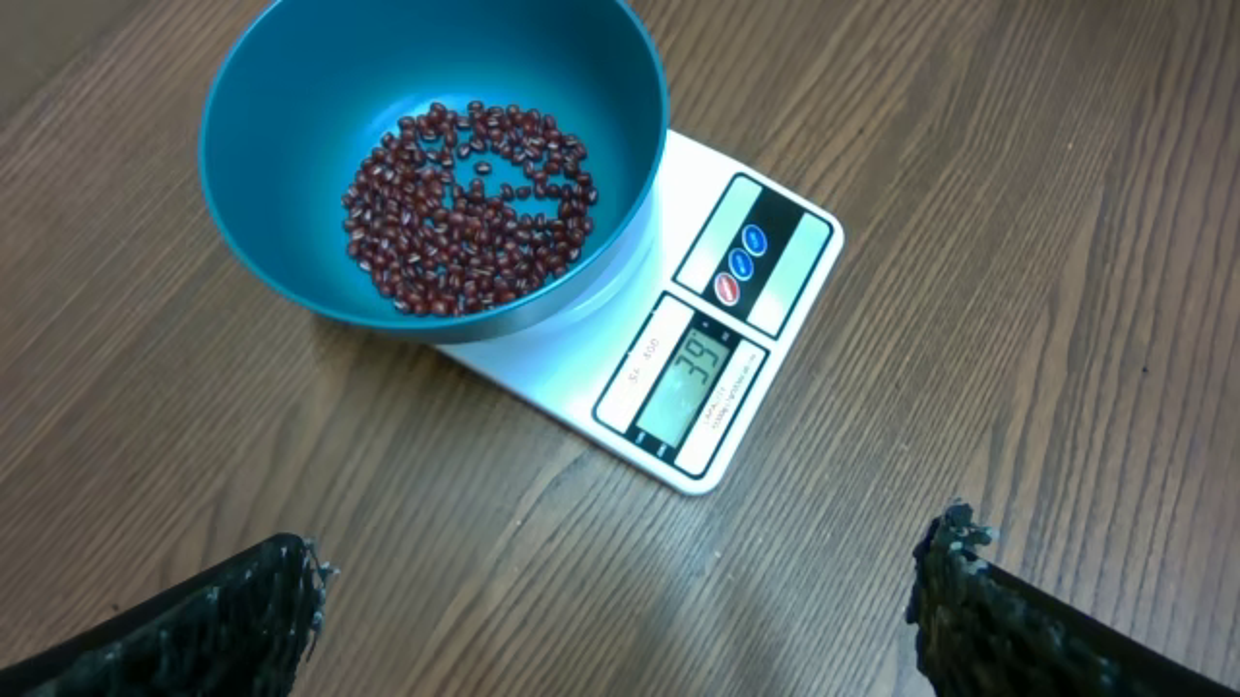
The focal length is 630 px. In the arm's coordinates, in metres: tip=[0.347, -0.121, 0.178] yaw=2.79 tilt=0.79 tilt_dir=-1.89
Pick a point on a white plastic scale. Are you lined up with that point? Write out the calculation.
White plastic scale: pixel (648, 366)
Where the gripper would land if lowered vertically: (634, 571)
Error right in the picture ~ 0.007 m
Error up in the picture ~ 0.086 m
Picture right, in the arm's axes = (cos(yaw), sin(yaw)) = (cos(2.79), sin(2.79)) = (-0.939, 0.344)
Picture up, in the arm's axes = (-sin(yaw), cos(yaw)) = (-0.344, -0.939)
Move = error right * picture right + error up * picture up = 0.007 * (-0.939, 0.344) + 0.086 * (-0.344, -0.939) = (-0.036, -0.078) m
Goal = tip + move = (0.347, -0.121) + (-0.036, -0.078) = (0.311, -0.199) m
Length of the move = sqrt((-0.036)**2 + (-0.078)**2) = 0.086 m
Lined up (within 0.02 m)? 0.086 >= 0.02, so no
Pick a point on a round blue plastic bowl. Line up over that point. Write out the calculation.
Round blue plastic bowl: pixel (338, 66)
Where the gripper would land if lowered vertically: (634, 571)
Error right in the picture ~ -0.124 m
Error up in the picture ~ 0.202 m
Picture right, in the arm's axes = (cos(yaw), sin(yaw)) = (cos(2.79), sin(2.79)) = (-0.939, 0.344)
Picture up, in the arm's axes = (-sin(yaw), cos(yaw)) = (-0.344, -0.939)
Move = error right * picture right + error up * picture up = -0.124 * (-0.939, 0.344) + 0.202 * (-0.344, -0.939) = (0.047, -0.232) m
Goal = tip + move = (0.347, -0.121) + (0.047, -0.232) = (0.394, -0.353) m
Length of the move = sqrt(0.047**2 + (-0.232)**2) = 0.237 m
Lined up to begin with (within 0.02 m)? 0.237 >= 0.02, so no
